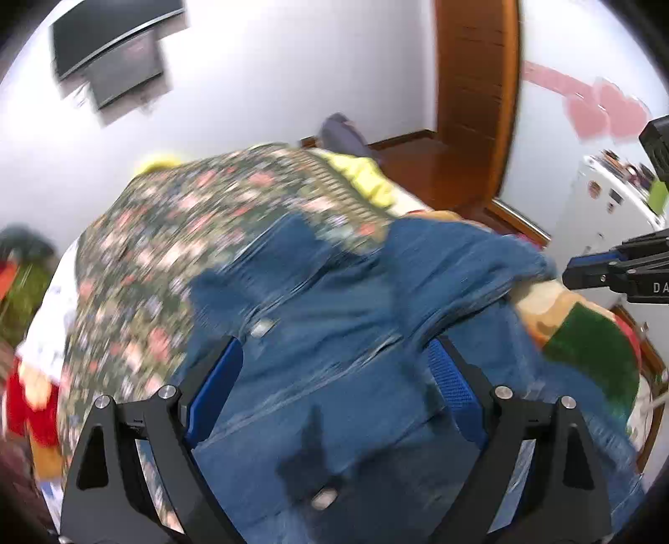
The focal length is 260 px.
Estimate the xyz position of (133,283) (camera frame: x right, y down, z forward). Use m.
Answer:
(-0.355, 0.024, 0.348)

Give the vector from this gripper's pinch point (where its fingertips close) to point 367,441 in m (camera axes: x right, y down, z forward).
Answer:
(0.027, 0.108, 0.047)

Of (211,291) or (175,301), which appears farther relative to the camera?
(175,301)

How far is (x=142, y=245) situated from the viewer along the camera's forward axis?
18.55 inches

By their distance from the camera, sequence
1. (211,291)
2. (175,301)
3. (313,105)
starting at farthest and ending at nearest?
(313,105), (175,301), (211,291)

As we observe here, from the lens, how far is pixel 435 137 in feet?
6.408

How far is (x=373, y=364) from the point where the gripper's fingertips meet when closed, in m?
0.118

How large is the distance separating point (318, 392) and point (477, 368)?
0.174 m

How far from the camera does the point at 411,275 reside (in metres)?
0.232

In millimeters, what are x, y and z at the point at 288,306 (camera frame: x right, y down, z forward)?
(-54, 42, 294)

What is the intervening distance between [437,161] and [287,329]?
6.087ft

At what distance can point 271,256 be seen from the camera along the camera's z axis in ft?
1.002

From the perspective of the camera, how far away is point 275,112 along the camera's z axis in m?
1.288

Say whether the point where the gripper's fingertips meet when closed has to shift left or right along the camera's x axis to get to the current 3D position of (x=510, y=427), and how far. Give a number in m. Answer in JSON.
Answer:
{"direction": "right", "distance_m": 0.050}

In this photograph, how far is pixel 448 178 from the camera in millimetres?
1512

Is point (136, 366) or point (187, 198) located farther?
point (187, 198)

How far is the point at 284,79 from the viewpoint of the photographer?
1172 millimetres

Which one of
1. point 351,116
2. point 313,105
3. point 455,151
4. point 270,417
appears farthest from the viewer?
point 455,151

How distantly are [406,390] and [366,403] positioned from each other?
37mm

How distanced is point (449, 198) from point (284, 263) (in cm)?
135.3

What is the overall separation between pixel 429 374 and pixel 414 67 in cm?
220.4

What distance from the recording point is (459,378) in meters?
0.078

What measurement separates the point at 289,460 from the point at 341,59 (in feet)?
6.049

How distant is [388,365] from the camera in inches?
8.83

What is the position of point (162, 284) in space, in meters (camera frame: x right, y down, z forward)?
(-0.269, 0.023, 0.334)

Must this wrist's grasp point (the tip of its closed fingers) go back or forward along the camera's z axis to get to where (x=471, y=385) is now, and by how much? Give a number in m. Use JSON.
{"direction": "back", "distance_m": 0.058}
